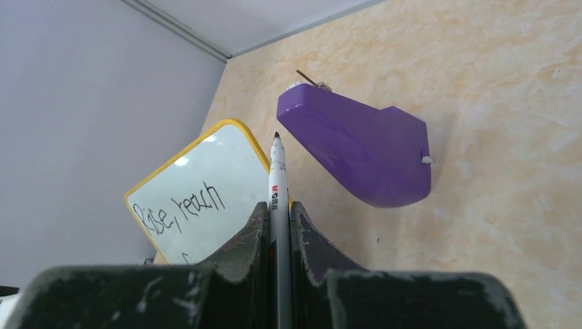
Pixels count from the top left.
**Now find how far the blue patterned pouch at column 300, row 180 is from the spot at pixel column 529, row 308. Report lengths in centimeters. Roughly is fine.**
not in this picture

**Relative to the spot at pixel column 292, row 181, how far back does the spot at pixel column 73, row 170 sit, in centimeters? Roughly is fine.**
27 cm

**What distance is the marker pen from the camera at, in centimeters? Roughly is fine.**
15 cm

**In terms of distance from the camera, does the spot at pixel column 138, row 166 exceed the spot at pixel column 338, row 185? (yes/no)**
yes

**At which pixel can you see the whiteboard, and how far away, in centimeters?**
column 218, row 164, 33 cm

